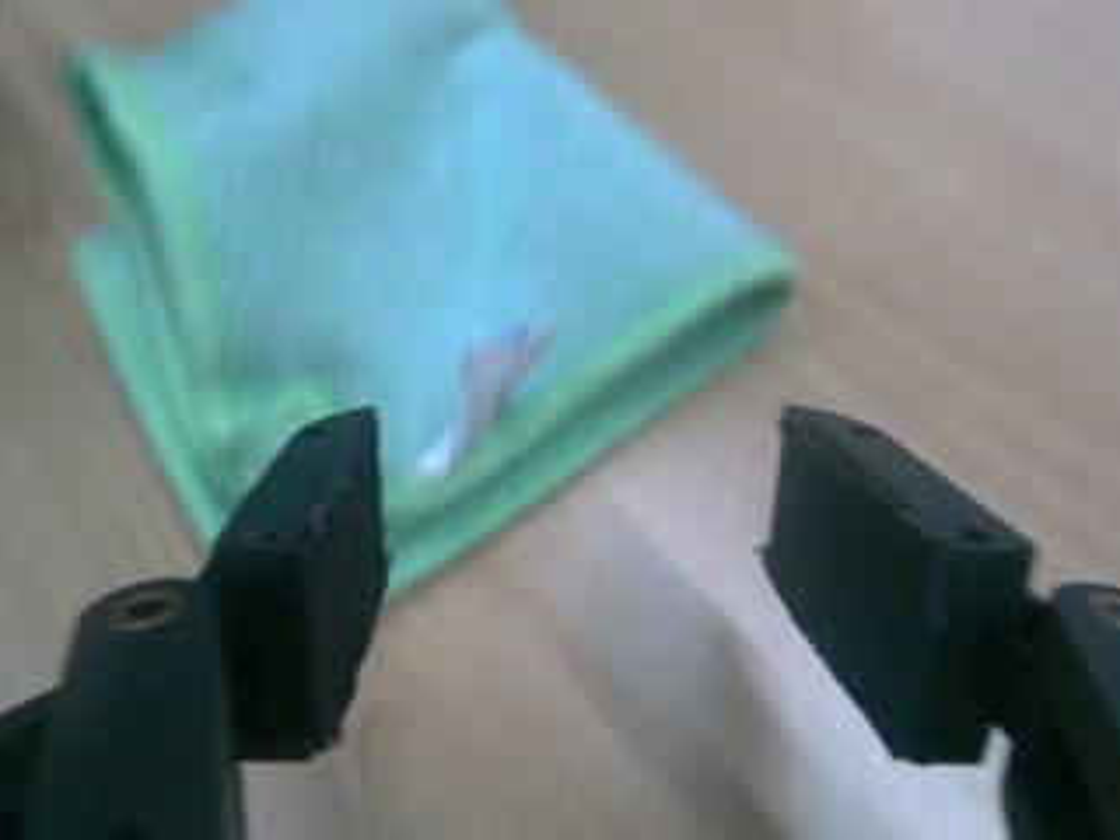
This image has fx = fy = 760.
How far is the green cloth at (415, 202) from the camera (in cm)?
17.7
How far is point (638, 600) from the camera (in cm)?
13.8
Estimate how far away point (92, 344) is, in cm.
18.9
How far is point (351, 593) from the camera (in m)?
0.08
